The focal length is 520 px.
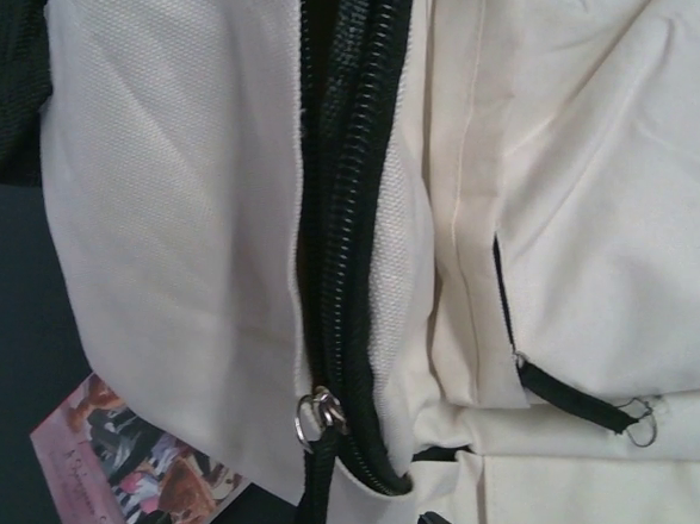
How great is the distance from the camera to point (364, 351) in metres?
0.107

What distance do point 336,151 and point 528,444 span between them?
191 millimetres

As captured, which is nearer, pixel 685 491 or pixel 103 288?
pixel 103 288

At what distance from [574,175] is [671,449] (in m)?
0.119

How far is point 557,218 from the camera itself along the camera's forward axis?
235 mm

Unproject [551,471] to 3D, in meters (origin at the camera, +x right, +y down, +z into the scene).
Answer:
(0.087, 0.092, 0.237)

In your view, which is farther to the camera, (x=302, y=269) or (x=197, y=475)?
(x=197, y=475)

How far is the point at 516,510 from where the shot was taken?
9.25 inches

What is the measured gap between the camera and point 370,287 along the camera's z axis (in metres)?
0.104

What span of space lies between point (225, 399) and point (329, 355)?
0.062m

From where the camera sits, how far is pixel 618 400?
21.9 cm

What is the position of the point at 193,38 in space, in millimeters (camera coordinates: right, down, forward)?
(-34, -49, 110)

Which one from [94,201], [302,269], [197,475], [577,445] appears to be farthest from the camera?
[197,475]

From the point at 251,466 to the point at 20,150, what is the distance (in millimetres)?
119

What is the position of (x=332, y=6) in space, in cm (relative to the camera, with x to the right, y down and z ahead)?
(-0.3, -4.5, 9.1)

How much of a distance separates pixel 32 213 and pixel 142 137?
371 millimetres

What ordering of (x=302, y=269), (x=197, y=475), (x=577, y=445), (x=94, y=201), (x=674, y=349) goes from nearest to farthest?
(x=302, y=269) < (x=94, y=201) < (x=674, y=349) < (x=577, y=445) < (x=197, y=475)

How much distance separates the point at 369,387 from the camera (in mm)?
111

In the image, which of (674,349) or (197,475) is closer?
(674,349)

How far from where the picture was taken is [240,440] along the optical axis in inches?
6.28

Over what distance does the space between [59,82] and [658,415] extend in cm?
24.6

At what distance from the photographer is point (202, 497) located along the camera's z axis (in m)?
0.275

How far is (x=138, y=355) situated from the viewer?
15.1 cm
